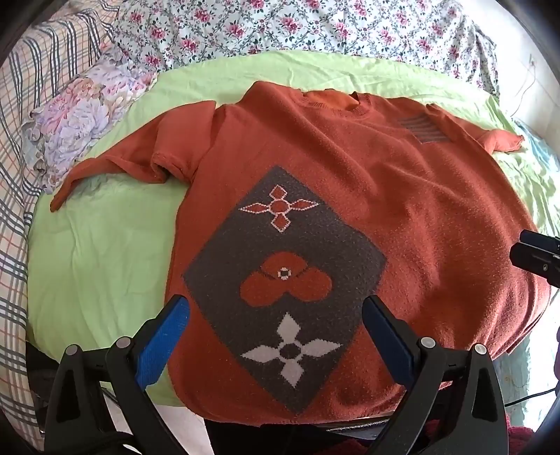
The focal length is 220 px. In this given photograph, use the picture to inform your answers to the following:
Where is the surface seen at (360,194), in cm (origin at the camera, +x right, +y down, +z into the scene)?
(8.9, -4.5, 21.4)

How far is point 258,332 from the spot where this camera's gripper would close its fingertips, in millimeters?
45

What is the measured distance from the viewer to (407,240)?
173 mm

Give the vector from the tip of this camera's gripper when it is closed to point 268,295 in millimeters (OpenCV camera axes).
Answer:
(-6, 11, 33)

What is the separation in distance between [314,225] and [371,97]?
333 millimetres

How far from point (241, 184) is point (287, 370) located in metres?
0.181

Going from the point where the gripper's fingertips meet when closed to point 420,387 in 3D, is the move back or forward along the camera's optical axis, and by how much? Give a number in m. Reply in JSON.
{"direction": "back", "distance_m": 0.087}

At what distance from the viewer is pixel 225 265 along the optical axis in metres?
0.181

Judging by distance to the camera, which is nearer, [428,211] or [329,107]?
[428,211]

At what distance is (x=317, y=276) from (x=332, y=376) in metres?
0.080

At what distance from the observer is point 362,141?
0.260 meters

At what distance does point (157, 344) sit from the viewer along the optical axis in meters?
0.072

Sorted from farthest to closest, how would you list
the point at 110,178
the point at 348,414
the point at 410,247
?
the point at 110,178, the point at 410,247, the point at 348,414

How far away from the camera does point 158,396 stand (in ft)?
0.471

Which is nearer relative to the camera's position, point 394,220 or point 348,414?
point 348,414

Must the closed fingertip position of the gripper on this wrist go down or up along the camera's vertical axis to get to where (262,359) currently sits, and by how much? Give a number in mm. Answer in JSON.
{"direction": "down", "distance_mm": 56}

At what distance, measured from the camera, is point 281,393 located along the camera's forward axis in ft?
0.421

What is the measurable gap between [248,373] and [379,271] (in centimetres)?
13.2

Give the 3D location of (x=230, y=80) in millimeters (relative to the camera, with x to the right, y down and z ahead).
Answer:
(-109, -367, 405)

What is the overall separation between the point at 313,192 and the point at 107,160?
1.053ft

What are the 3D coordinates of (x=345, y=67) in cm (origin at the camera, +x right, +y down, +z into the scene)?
(18.1, -44.3, 41.7)

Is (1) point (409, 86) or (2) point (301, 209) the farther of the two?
(1) point (409, 86)

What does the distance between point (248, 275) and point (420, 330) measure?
0.153 metres

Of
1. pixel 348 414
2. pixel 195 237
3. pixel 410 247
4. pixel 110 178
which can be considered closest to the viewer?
pixel 348 414

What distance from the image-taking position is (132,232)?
23.0 centimetres

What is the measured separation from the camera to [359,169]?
228 millimetres

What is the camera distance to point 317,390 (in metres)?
0.125
